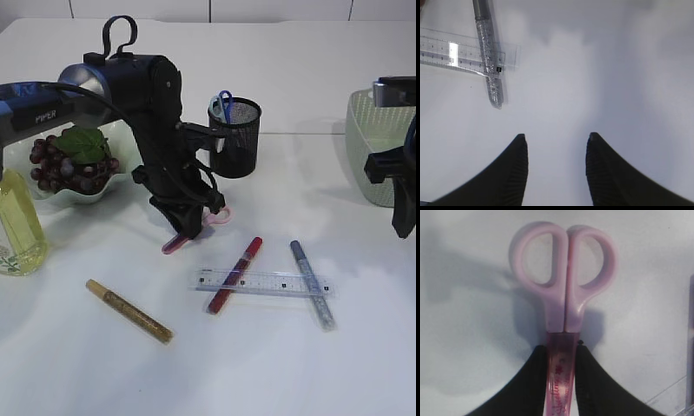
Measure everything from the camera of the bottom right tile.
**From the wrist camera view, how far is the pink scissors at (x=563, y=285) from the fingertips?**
I estimate 0.045 m.

